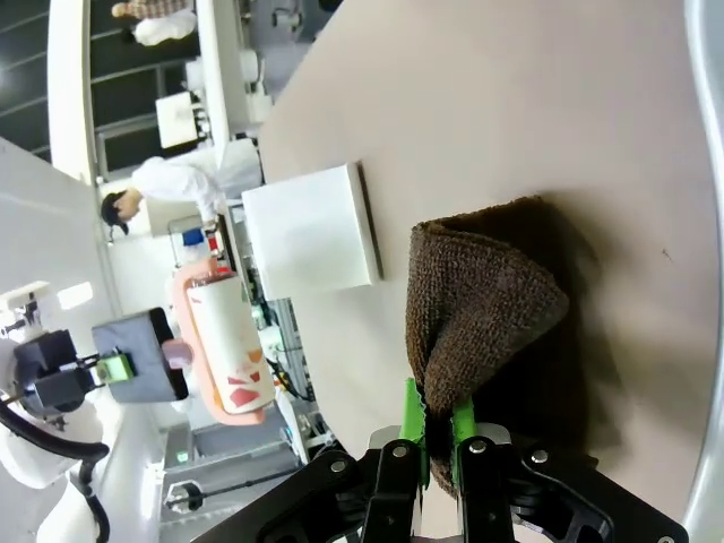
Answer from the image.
the cloth at (x=480, y=299) depth = 0.12 m.
sensor-to-point at (x=110, y=65) distance = 4.85 m.
the point at (x=534, y=39) distance to camera = 0.14 m.
deeper of the point at (x=41, y=51) and the point at (x=49, y=503) = The point at (x=41, y=51).
d(the point at (x=279, y=268), the cloth at (x=480, y=299)) = 0.25 m.
